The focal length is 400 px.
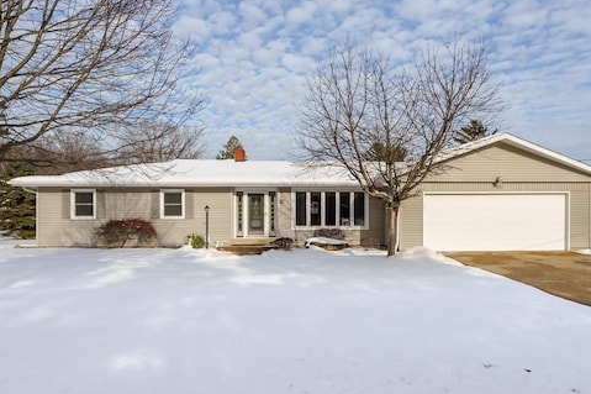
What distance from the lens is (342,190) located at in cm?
1428

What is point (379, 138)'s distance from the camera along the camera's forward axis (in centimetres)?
1093

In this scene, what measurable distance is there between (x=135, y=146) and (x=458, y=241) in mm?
10693

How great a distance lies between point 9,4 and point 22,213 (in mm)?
15807

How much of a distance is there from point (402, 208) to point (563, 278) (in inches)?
215

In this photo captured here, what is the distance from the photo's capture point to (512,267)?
32.8 feet

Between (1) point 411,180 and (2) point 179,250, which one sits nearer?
(1) point 411,180

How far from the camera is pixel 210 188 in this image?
14.4 meters

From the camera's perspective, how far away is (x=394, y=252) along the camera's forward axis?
443 inches

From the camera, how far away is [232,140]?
39947mm

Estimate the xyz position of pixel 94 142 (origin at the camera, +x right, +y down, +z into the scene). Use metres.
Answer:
(-3.49, -0.95, 7.16)

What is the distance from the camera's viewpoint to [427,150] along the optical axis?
33.8ft

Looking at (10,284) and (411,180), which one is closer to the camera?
(10,284)

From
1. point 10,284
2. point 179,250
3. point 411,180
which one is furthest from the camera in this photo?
point 179,250

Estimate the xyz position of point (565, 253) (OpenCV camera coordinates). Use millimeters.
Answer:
(8761, 1838, 12581)

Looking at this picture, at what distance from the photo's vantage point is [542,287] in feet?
25.3

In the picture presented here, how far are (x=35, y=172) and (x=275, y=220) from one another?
13927mm

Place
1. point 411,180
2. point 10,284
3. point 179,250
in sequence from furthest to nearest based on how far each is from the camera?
point 179,250
point 411,180
point 10,284

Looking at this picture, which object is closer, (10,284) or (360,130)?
(10,284)

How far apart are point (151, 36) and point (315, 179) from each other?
843 cm

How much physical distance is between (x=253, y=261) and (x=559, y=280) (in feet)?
23.2

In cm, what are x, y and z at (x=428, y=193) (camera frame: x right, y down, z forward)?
(449, -13, 1328)

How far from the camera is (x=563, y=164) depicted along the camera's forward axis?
13183mm
